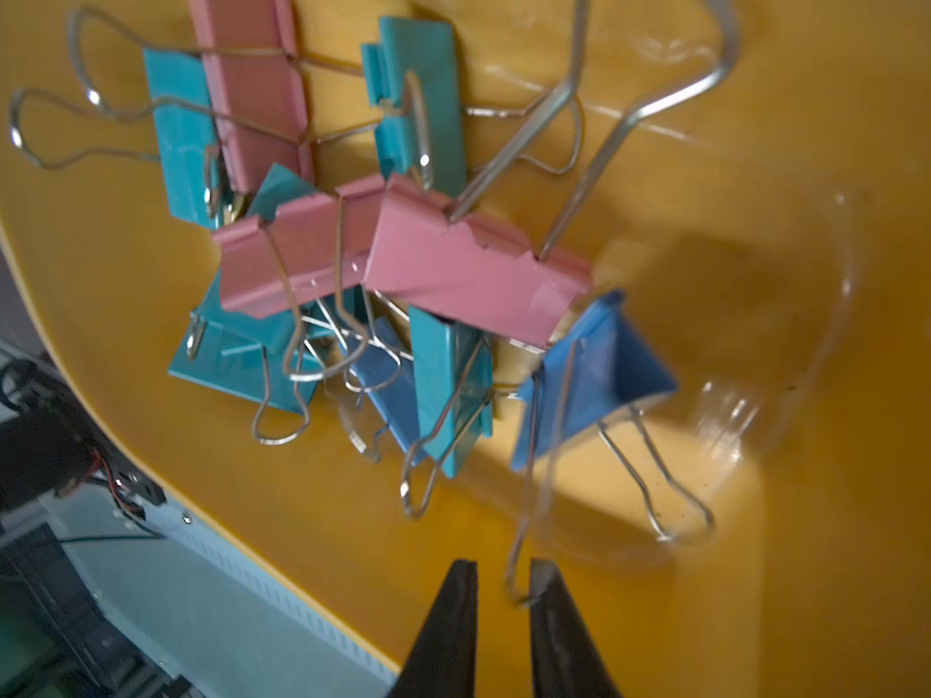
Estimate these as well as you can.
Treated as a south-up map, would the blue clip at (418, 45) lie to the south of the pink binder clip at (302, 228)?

yes

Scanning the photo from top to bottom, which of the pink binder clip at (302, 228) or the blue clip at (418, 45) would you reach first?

the blue clip

